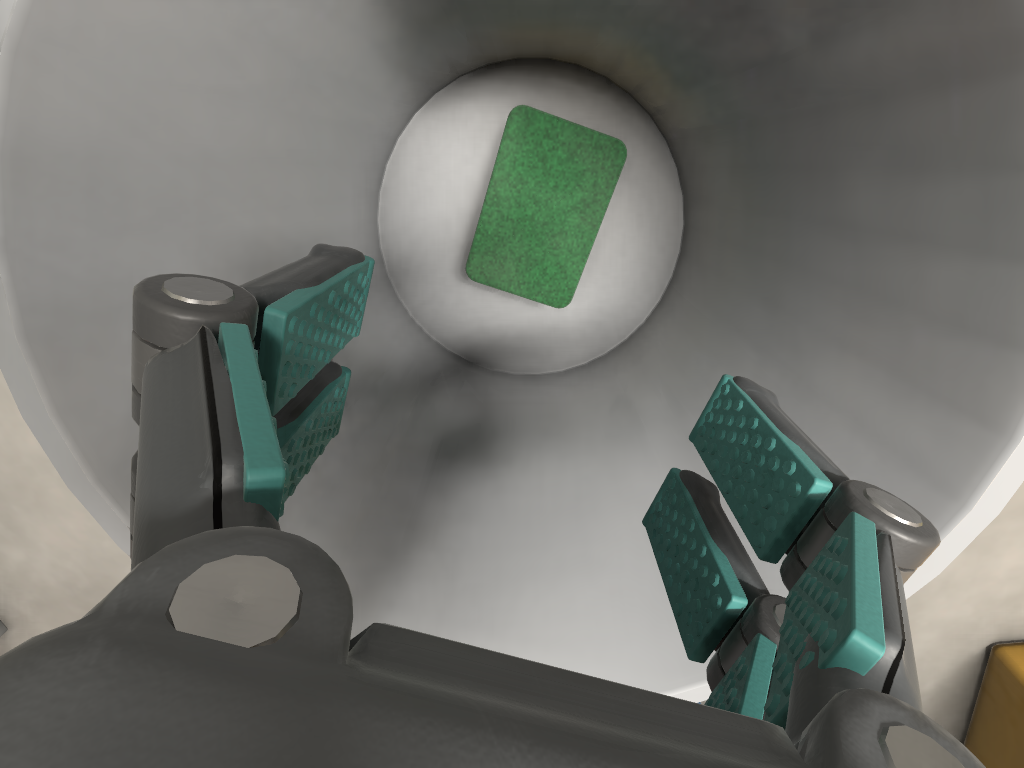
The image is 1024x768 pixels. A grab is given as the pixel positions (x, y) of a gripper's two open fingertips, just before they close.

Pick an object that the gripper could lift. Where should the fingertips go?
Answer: [[469, 183], [610, 232]]

